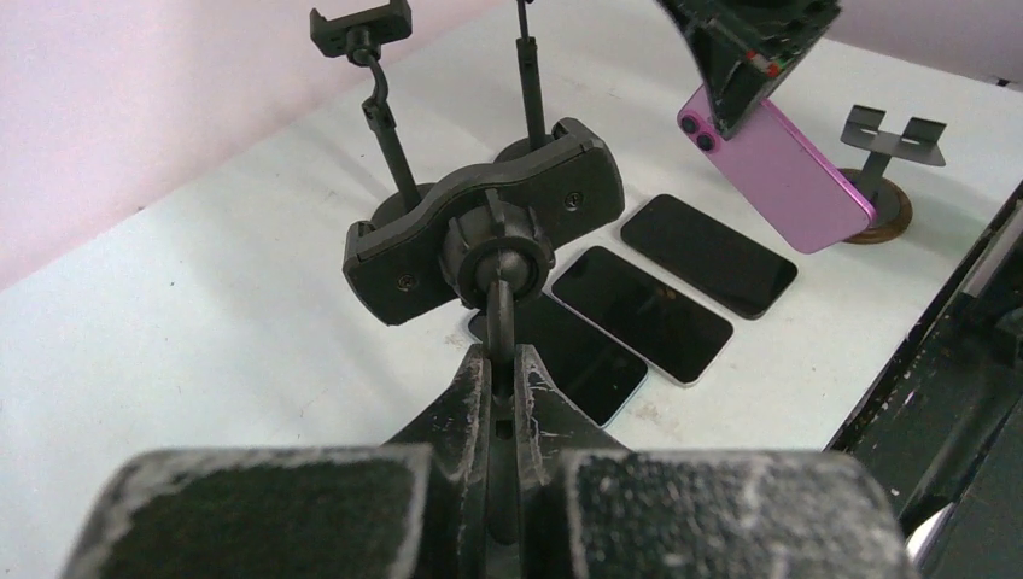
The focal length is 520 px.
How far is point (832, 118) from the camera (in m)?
0.547
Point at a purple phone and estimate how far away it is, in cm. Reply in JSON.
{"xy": [772, 163], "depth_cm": 35.6}
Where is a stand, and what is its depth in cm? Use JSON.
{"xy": [911, 145], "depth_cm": 40.9}
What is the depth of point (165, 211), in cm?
61.3
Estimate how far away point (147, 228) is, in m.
0.597
